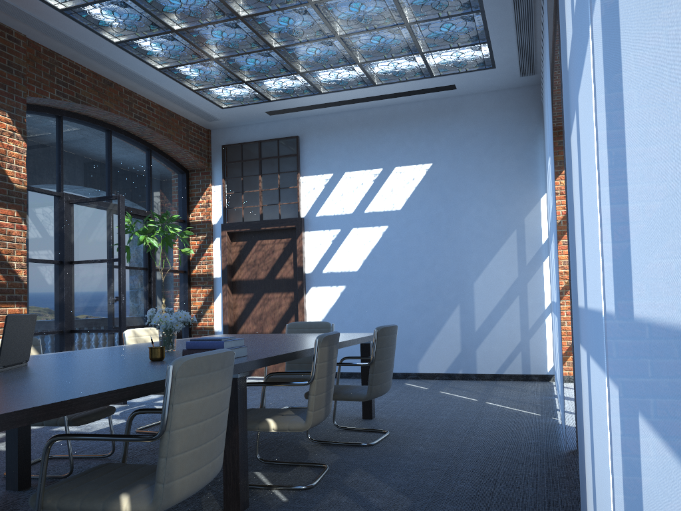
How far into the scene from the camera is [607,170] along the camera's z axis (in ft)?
3.46

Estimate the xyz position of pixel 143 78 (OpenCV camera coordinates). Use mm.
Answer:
(-2466, -2510, 7393)

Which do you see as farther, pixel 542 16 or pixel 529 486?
pixel 542 16

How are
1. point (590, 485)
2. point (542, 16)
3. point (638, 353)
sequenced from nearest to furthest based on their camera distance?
point (638, 353) → point (590, 485) → point (542, 16)

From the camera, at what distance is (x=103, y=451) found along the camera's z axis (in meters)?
4.61

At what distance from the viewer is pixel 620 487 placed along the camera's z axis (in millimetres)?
1062

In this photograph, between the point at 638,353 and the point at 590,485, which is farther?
the point at 590,485

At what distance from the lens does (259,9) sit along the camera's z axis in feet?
19.0

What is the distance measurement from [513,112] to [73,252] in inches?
237

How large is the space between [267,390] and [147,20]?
178 inches

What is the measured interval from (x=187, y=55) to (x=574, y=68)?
234 inches

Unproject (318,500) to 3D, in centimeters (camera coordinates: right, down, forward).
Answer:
(-12, 125, 332)

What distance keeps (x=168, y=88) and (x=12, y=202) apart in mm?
2722

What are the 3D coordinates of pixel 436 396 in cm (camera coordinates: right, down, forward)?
(111, 136, 682)

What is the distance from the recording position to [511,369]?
7993mm

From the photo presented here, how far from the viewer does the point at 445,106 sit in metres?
8.40

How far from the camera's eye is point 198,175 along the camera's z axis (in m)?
9.61

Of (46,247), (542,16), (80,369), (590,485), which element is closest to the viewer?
(590,485)

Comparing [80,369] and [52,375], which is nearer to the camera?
[52,375]

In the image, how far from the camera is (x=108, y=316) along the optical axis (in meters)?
6.98

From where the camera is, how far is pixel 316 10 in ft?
19.2

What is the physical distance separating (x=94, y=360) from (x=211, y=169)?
21.6 feet

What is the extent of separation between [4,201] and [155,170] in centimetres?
329
